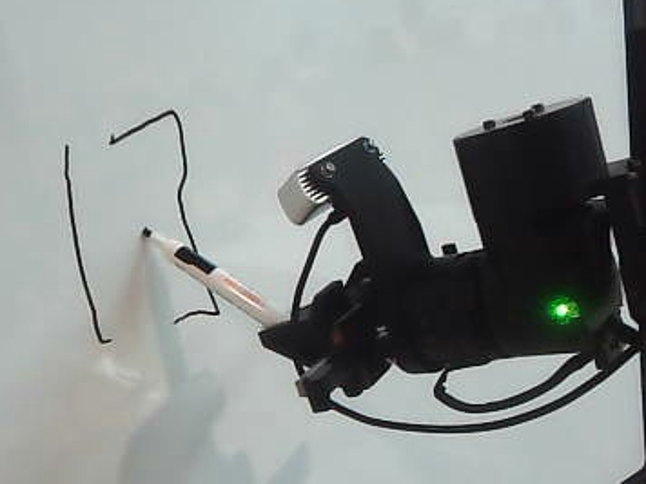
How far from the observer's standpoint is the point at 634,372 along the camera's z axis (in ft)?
3.00

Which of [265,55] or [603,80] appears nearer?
[265,55]

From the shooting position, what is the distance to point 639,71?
847 mm

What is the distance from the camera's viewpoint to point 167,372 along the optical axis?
1.827ft

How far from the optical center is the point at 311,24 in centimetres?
60.7

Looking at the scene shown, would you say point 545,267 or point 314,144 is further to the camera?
point 314,144

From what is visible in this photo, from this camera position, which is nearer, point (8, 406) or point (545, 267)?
point (545, 267)

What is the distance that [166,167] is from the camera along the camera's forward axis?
0.54 meters

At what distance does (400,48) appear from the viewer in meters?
0.66

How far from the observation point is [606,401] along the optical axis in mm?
887

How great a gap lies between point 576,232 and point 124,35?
1.010ft

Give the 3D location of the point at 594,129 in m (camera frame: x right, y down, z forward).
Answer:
(0.114, -0.047, 0.363)

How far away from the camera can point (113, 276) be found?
52.7cm

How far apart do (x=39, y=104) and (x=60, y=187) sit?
0.05m

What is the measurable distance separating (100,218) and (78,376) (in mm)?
103

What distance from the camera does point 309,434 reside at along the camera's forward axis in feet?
2.10

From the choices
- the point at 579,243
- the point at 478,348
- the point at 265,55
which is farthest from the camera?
the point at 265,55

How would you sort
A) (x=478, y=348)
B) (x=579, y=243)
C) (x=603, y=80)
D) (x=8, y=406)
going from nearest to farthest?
(x=579, y=243) < (x=478, y=348) < (x=8, y=406) < (x=603, y=80)

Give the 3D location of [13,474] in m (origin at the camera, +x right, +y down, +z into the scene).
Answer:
(-0.193, 0.145, 0.495)

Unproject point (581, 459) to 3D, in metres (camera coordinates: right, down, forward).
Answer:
(0.268, 0.227, 0.867)

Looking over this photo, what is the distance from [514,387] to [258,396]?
0.29 meters

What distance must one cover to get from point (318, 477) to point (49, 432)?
0.23 meters

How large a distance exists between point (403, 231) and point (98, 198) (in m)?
0.21
